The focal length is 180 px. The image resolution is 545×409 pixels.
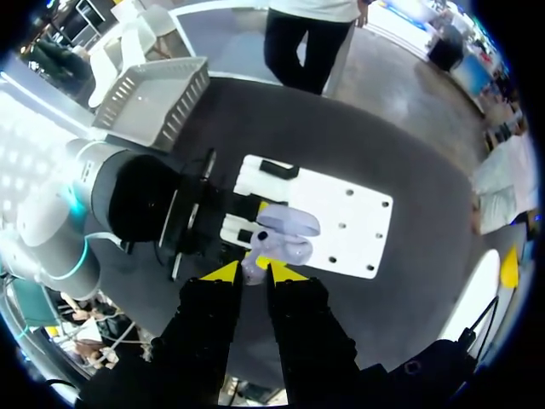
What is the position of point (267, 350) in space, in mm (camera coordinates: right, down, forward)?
(12, 301, 264)

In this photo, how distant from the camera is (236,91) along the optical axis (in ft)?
1.15

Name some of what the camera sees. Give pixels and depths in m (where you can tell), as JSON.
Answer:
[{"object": "pale earbud", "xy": [251, 262]}, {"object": "open lavender earbud case", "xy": [287, 236], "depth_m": 0.133}]

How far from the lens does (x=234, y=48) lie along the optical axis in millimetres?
1169

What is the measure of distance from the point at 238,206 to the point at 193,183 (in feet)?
0.15

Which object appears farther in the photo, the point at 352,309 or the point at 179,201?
the point at 352,309

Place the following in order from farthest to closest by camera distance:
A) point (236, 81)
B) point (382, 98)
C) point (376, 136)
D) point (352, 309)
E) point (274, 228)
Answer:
point (382, 98), point (236, 81), point (376, 136), point (352, 309), point (274, 228)

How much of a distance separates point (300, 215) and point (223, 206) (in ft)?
0.23

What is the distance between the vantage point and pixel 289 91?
1.111 feet

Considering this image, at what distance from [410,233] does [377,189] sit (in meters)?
0.12

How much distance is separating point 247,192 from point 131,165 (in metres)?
0.22

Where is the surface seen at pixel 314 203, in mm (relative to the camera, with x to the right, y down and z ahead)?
(88, 7, 294)

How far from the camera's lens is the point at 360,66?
3.653 feet

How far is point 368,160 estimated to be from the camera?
0.981 feet

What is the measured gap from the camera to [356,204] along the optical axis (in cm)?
28.5

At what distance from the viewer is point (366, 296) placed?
260 mm

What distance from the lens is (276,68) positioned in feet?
2.37

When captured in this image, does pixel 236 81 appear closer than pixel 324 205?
No
